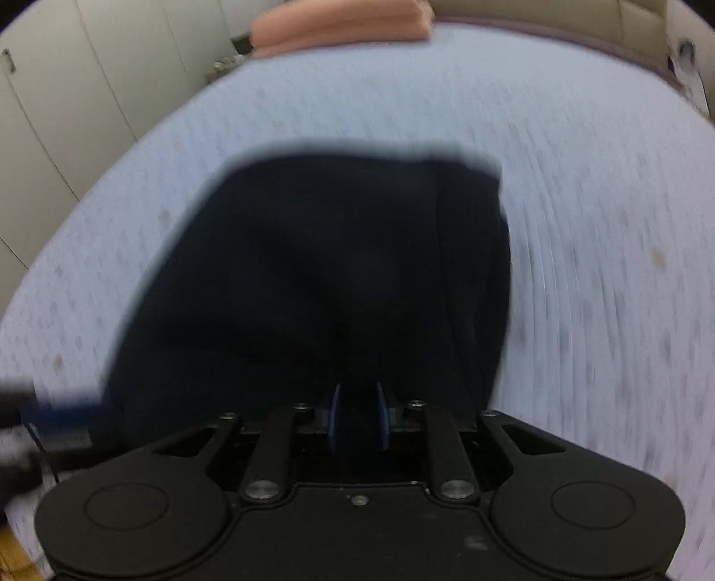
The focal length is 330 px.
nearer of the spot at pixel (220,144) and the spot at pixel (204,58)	the spot at pixel (220,144)
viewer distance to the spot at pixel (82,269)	13 in
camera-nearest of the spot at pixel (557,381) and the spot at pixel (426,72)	the spot at pixel (557,381)
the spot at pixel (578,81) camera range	20 in
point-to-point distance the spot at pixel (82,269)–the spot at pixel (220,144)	11 in
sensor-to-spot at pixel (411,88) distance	19 in
